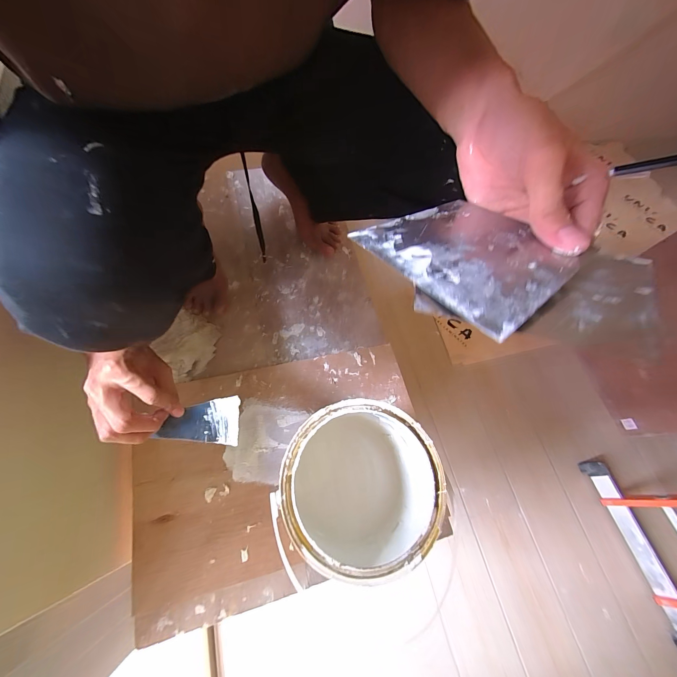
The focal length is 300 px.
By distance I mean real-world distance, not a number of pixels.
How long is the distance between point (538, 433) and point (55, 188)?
139.8 centimetres

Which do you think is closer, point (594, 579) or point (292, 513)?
point (292, 513)

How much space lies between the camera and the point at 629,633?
2.951 feet

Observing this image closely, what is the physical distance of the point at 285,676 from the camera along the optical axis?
87.2cm

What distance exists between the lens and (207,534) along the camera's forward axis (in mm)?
428

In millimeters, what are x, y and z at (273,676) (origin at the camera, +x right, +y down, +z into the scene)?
(-189, 977, 868)

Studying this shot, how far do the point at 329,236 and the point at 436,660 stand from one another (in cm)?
120.6

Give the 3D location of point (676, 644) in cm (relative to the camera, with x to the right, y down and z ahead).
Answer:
(99.3, 90.0, 88.2)

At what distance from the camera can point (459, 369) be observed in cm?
125.9

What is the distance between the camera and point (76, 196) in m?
0.185

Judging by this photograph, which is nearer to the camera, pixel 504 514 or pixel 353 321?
pixel 353 321

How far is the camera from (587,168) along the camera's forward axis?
18.9cm

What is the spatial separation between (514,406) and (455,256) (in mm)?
1193

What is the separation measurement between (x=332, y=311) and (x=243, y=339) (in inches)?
7.16

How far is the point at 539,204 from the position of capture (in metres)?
0.184

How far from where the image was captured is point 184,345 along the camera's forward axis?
523 millimetres

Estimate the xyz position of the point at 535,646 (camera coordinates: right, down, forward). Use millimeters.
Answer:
(575, 900, 876)

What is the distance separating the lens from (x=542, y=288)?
15.8 cm

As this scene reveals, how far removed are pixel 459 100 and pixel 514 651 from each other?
1331mm

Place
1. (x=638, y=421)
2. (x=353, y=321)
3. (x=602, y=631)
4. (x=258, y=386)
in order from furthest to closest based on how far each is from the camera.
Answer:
(x=638, y=421), (x=602, y=631), (x=353, y=321), (x=258, y=386)

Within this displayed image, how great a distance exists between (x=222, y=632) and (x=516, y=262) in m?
1.212

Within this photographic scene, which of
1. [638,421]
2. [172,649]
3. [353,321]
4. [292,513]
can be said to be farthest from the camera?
[638,421]

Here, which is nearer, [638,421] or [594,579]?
[594,579]
